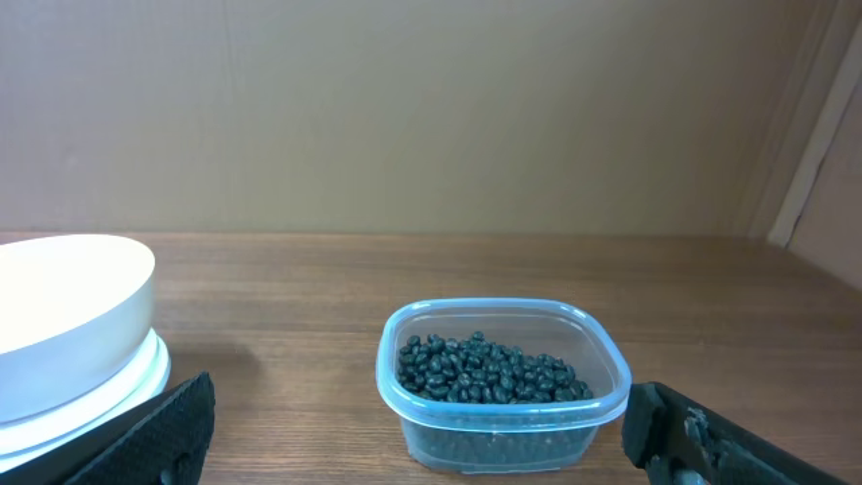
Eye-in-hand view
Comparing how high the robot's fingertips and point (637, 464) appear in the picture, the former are higher.
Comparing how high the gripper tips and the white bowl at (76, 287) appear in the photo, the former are lower.
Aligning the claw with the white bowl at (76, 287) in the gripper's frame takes 29.6 cm to the left and 11.5 cm down.
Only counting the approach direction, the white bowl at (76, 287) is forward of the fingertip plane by 24.0 cm.
